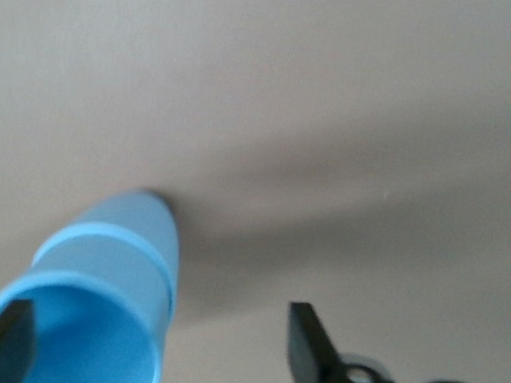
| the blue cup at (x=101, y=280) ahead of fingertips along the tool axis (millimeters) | 10 |
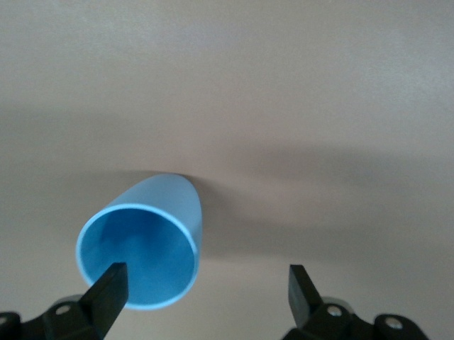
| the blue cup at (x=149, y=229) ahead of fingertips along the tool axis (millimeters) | 93 |
